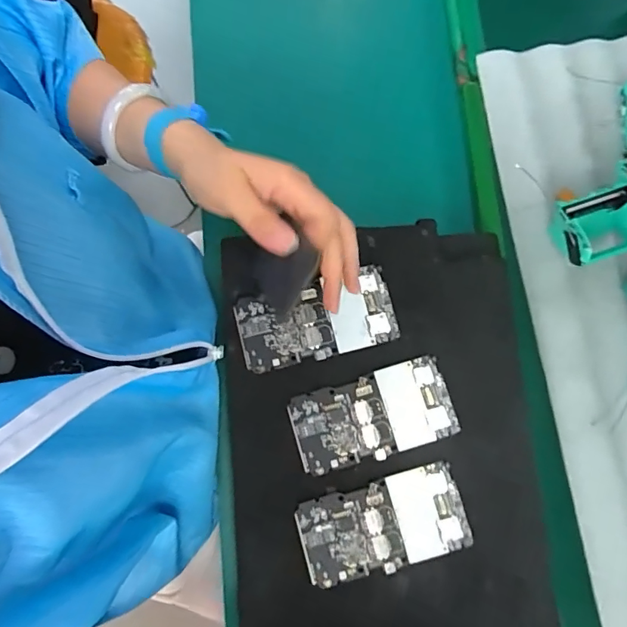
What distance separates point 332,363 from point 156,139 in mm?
216

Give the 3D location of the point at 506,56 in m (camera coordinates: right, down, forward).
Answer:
(0.192, -0.254, 0.440)

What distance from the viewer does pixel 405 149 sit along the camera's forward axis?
1.766ft

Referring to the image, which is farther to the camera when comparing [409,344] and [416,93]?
[416,93]

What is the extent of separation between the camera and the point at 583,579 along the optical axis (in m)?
0.384

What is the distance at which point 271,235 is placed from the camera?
0.910 ft

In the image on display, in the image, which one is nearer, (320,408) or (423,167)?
(320,408)

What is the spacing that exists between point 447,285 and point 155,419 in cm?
25.5

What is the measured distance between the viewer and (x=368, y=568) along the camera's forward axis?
345 millimetres

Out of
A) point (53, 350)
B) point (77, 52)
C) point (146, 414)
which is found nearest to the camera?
point (53, 350)

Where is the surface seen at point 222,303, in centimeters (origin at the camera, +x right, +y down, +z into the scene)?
(-7.6, -0.9, 37.2)

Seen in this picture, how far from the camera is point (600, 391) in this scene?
39.9 centimetres

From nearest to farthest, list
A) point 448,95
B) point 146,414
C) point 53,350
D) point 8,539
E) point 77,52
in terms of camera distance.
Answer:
point 8,539, point 53,350, point 146,414, point 77,52, point 448,95

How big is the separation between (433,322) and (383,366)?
5.8 centimetres

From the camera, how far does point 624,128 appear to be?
42.5cm

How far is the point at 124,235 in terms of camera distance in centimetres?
34.1

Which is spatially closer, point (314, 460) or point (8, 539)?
point (8, 539)

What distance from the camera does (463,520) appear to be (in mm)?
350

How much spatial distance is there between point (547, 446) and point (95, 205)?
421 millimetres

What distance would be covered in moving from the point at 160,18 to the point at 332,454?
2.120 meters

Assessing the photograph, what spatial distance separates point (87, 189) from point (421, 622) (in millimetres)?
407

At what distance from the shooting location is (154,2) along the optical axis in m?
1.857

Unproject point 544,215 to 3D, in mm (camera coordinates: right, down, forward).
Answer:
(217, -92, 416)
